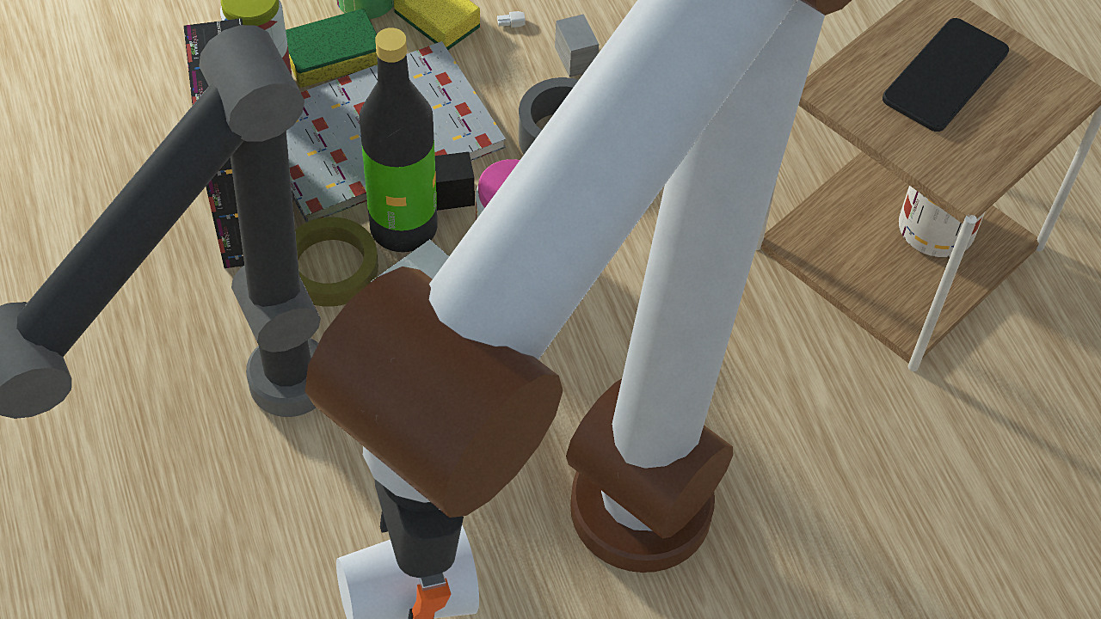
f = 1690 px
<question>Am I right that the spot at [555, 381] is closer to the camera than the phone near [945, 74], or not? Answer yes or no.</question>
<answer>Yes.</answer>
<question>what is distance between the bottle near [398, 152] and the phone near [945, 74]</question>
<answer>0.56 metres.</answer>
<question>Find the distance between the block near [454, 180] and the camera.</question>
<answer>1.87 metres.</answer>
